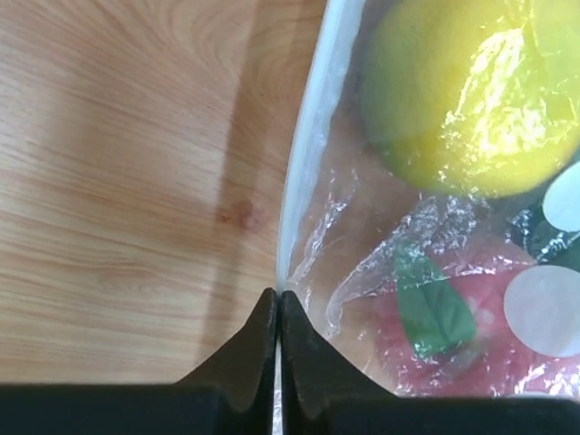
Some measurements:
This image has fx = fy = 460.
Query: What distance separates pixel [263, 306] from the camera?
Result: about 0.125 metres
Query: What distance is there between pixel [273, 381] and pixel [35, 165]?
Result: about 0.100 metres
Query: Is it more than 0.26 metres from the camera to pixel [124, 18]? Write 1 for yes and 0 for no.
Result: 0
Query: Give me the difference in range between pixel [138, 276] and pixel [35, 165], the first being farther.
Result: about 0.023 metres
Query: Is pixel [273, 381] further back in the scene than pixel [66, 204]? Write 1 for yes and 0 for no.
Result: 0
